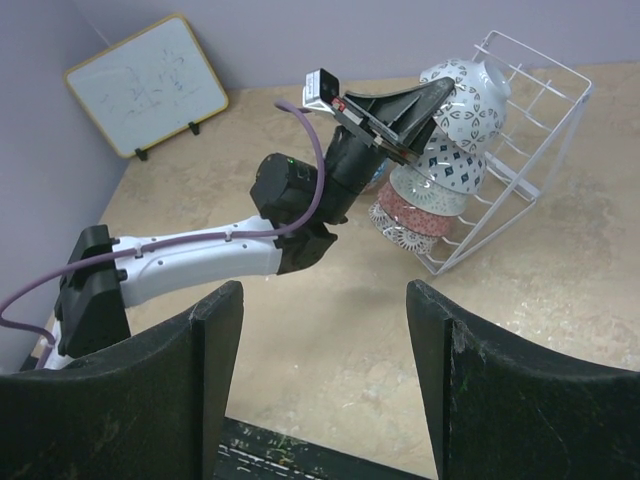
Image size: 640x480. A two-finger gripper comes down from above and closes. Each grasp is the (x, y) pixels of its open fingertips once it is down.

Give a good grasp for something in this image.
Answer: [[509, 171], [531, 182]]

